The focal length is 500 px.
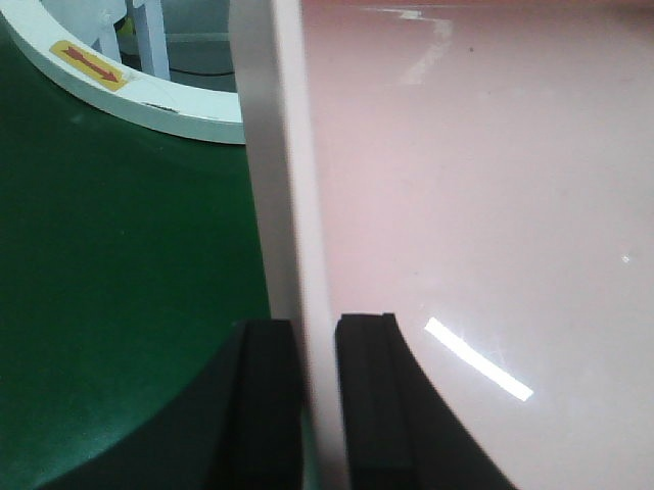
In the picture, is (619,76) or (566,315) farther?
(619,76)

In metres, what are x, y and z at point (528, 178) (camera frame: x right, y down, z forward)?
(0.089, -0.019, 0.214)

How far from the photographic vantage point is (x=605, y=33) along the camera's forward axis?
238 millimetres

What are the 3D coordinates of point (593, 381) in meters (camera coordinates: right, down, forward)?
(0.103, 0.059, 0.190)

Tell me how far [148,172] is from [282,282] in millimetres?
357

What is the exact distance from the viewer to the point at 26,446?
340 millimetres

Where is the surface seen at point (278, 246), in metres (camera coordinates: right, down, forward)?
(-0.011, 0.007, 0.151)

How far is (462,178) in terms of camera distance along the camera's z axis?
21.0 cm

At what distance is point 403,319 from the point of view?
0.19 meters

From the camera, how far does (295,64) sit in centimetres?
11.7

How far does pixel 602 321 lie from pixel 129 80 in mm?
433

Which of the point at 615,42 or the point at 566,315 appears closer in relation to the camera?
the point at 566,315

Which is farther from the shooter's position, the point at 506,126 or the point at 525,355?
the point at 506,126

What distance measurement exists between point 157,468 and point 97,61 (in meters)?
0.49

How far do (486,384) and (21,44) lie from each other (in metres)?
0.52

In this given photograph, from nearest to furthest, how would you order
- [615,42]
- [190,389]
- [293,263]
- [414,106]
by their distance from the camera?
[190,389], [293,263], [414,106], [615,42]

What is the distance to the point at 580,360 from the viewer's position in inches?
7.57

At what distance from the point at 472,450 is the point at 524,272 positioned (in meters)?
0.14

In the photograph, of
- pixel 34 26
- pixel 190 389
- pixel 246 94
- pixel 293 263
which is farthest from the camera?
pixel 34 26

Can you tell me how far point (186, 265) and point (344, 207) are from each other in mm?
257

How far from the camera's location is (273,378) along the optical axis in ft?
0.30

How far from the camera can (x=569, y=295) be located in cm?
20.1

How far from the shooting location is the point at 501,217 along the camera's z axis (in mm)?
208
